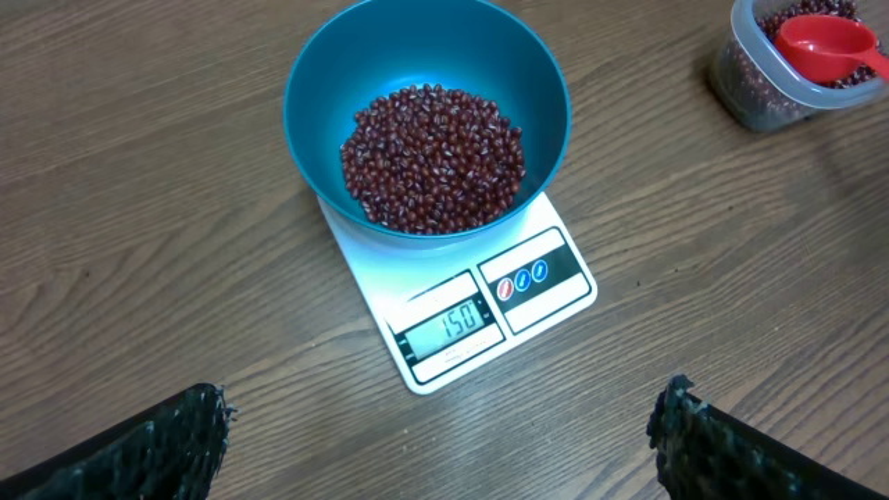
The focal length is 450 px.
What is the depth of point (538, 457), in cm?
30.8
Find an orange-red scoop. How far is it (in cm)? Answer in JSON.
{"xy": [825, 43], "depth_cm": 37.3}
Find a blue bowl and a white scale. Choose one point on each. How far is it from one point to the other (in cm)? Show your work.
Blue bowl: at (396, 43), depth ≈ 31.5 cm
White scale: at (464, 297), depth ≈ 31.8 cm
Offset in the image plane ≈ 18.4 cm
Depth offset = 31.8 - 31.5 = 0.3 cm
Straight-line distance = √(offset in the image plane² + depth offset²) = √(18.4² + 0.3²) = 18.4 cm
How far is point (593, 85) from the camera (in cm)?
40.2
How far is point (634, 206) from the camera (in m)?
0.368
